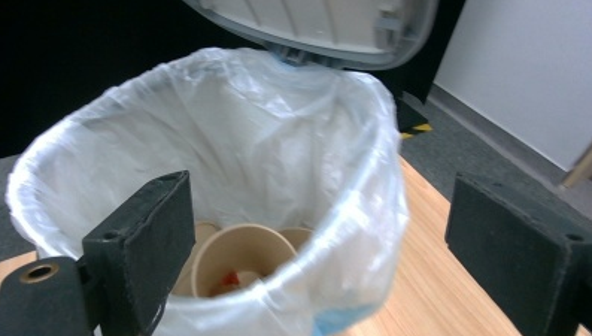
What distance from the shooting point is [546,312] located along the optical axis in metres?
0.07

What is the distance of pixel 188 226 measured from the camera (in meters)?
0.09

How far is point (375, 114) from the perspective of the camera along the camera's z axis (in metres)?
0.21

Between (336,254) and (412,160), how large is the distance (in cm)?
138.0

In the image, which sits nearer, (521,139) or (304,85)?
(304,85)

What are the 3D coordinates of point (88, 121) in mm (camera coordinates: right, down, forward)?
(-137, -31, 210)

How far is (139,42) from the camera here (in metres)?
1.04

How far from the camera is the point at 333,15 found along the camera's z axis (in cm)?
19.9

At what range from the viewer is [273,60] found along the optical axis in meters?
0.26

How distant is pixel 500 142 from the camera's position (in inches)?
58.54

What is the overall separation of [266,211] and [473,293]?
0.26 meters

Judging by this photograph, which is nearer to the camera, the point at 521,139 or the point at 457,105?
the point at 521,139

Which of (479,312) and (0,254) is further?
(0,254)

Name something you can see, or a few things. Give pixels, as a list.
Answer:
- clear plastic bag (290,138)

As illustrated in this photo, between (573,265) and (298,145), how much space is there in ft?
0.77

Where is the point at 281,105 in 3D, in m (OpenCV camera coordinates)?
(-0.012, -0.050, 0.259)

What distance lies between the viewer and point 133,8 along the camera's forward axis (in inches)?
38.05

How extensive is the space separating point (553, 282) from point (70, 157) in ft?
0.78
